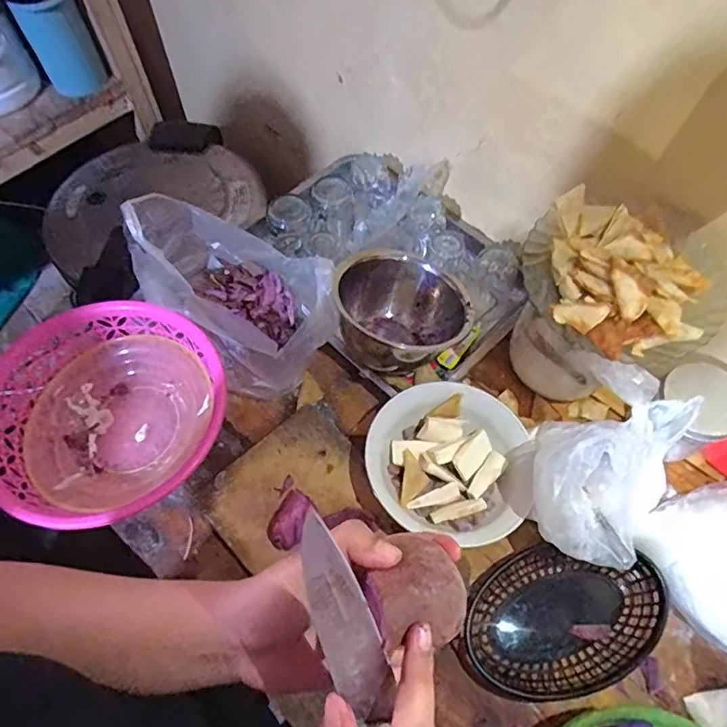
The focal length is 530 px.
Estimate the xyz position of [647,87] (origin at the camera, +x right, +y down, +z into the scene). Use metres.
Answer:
(0.269, -0.261, 0.498)

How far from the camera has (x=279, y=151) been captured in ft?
3.413

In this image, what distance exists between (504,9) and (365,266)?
309mm

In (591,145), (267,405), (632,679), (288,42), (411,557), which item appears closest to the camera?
(411,557)

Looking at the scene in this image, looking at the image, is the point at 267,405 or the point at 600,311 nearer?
the point at 600,311

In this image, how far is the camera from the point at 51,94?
3.238ft

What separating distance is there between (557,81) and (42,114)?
2.846ft

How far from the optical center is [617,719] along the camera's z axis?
18.08 inches

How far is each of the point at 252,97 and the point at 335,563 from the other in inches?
37.51

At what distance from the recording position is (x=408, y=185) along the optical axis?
0.720m

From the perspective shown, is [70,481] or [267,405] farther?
[267,405]

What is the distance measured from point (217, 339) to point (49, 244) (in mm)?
575

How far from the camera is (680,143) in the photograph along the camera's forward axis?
505 millimetres

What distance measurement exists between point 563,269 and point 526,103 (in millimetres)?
231

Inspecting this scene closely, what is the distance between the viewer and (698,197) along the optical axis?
525 millimetres

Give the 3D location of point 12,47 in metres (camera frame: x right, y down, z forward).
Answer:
(-0.582, -0.523, 0.872)

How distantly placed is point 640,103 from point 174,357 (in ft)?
1.886

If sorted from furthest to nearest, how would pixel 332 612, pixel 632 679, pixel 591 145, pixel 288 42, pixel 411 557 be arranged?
pixel 288 42 > pixel 591 145 > pixel 632 679 > pixel 411 557 > pixel 332 612

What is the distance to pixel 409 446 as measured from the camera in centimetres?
61.3

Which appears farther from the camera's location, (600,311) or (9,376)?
(9,376)

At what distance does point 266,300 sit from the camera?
0.684 m

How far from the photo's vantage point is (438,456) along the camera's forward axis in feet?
1.951

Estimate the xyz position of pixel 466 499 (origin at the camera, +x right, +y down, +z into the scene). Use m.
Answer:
(0.114, 0.152, 0.587)
